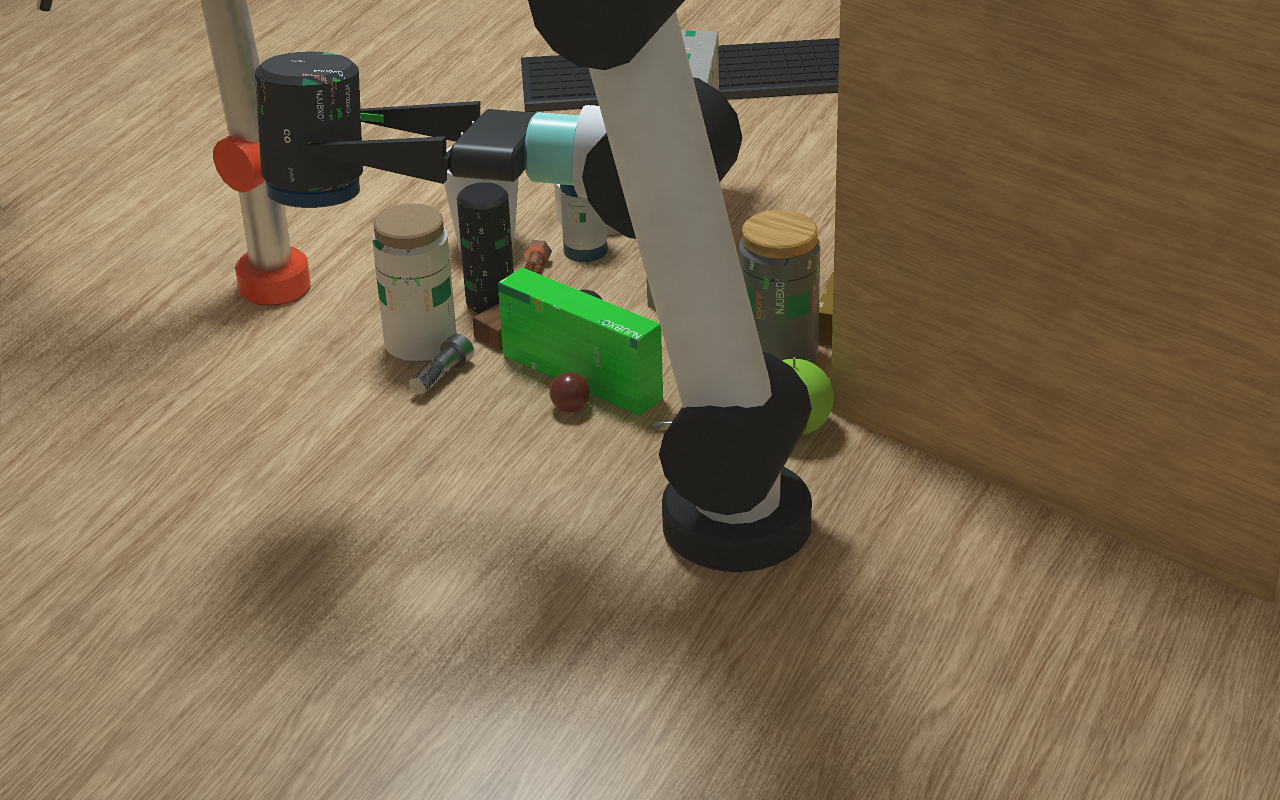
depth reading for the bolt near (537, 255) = 2.35 meters
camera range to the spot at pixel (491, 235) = 2.23 meters
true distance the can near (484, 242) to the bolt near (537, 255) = 0.12 meters
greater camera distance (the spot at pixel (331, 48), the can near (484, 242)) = the spot at pixel (331, 48)
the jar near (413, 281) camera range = 2.15 meters
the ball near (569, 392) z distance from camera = 2.11 meters
